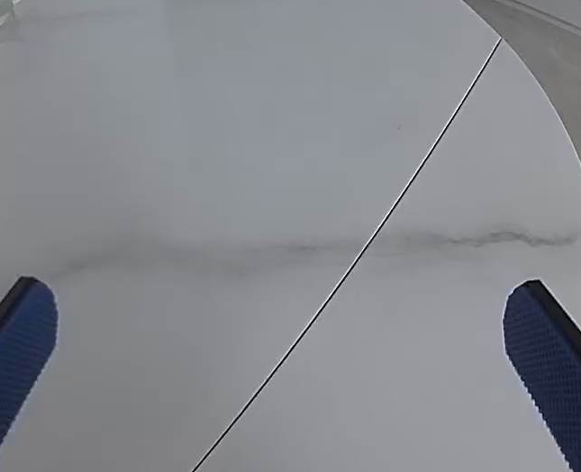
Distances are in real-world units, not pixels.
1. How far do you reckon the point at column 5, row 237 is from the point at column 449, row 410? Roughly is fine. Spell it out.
fifteen inches
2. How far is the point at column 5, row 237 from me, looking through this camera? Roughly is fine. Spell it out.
eighteen inches
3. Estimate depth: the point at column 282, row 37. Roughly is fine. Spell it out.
twenty-four inches
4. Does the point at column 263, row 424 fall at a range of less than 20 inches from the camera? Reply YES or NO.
YES
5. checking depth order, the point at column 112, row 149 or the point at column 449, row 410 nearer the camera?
the point at column 449, row 410
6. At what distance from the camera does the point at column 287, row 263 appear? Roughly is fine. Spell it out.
eighteen inches
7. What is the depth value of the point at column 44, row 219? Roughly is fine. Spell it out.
eighteen inches
